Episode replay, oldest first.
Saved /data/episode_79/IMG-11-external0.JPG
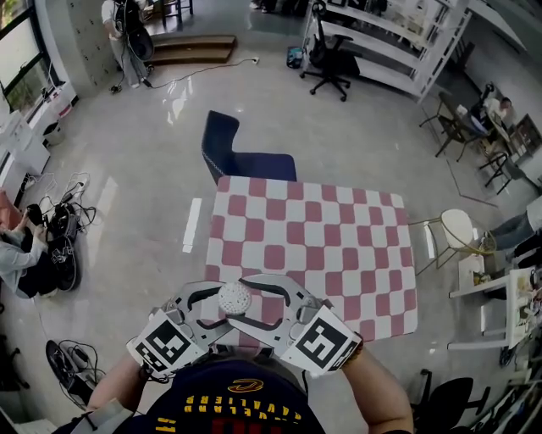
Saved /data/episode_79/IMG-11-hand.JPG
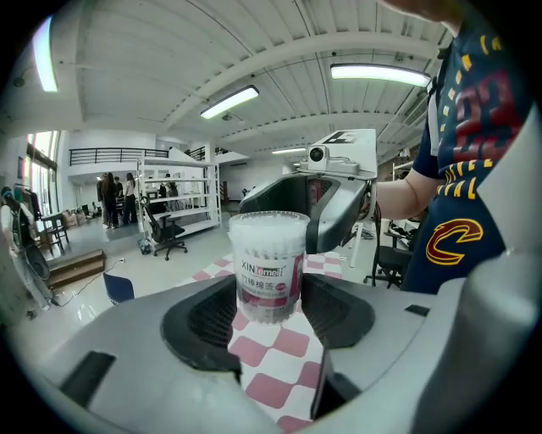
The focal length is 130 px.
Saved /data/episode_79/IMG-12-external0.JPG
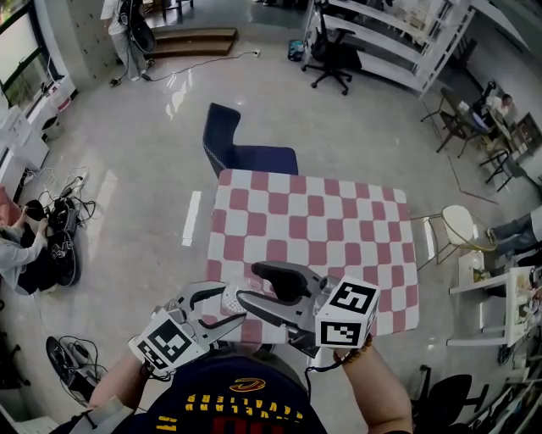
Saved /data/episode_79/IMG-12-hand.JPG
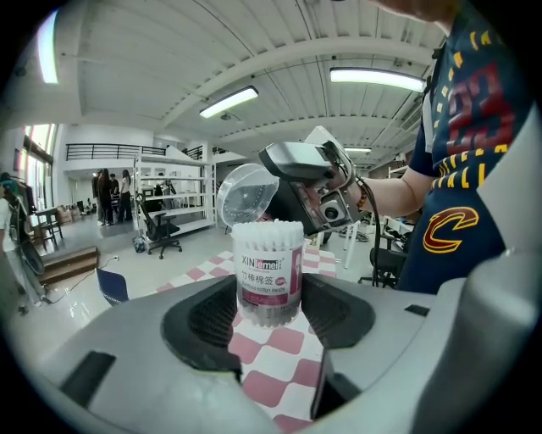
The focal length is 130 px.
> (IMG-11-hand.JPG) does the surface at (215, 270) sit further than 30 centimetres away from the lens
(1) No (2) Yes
(2)
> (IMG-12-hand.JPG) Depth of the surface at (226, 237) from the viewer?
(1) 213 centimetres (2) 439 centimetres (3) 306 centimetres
(3)
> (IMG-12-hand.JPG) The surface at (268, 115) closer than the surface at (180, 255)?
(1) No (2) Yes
(1)
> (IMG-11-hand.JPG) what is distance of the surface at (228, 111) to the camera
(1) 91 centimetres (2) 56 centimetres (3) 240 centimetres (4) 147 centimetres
(3)
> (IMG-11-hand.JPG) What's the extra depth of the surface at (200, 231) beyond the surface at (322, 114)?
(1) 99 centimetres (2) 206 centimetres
(1)
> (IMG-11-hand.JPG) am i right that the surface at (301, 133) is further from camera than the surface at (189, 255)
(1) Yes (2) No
(1)
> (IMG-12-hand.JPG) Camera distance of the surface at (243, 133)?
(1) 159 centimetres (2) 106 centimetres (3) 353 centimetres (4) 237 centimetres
(3)
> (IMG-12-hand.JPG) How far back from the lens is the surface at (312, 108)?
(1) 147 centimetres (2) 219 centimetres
(2)
